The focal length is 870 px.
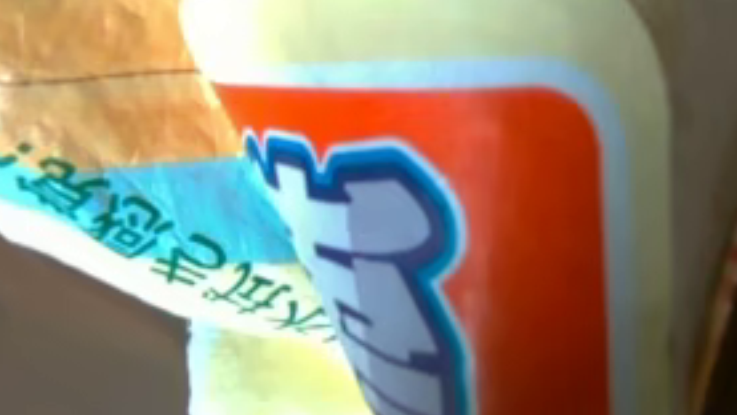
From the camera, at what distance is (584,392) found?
2.29 inches

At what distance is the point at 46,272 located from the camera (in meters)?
0.23

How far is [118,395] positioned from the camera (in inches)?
8.54

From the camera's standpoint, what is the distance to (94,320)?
0.22 meters
